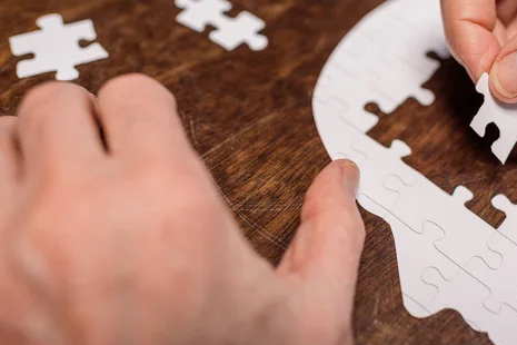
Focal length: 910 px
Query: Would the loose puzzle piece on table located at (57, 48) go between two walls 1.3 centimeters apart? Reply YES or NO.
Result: NO
